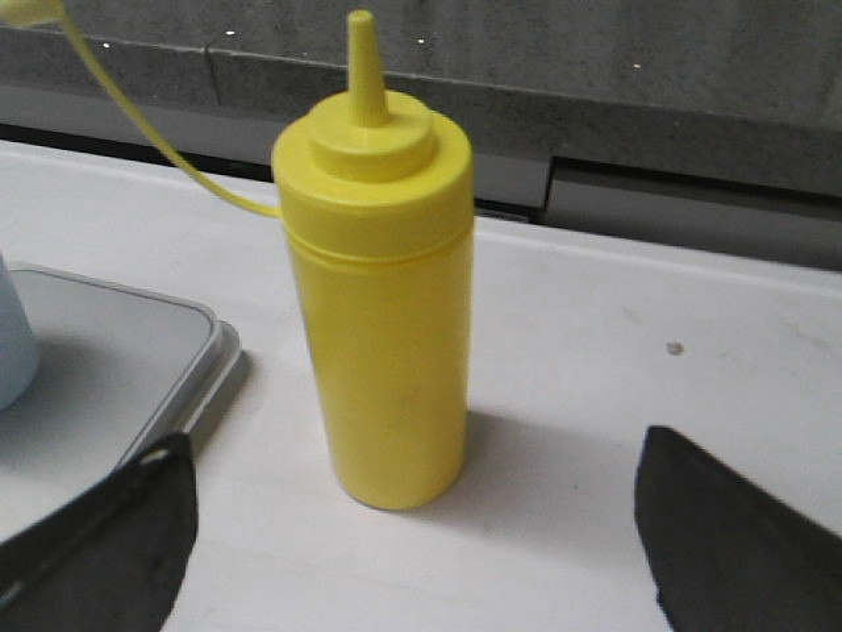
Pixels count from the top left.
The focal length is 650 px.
**Advance the TCP 8 centimeters along its approach direction: would it remain short of the cup? True or false?**
true

**According to the camera on the gripper, do we move up or down to point at the bottle at x=372, y=171?**
up

**how much further forward from the gripper tips to the bottle at x=372, y=171
I need it in centimeters.**
around 8.2 centimeters

**How far does the cup sit to either side of the jaws? I need it in centimeters.**
17.5 centimeters to the left

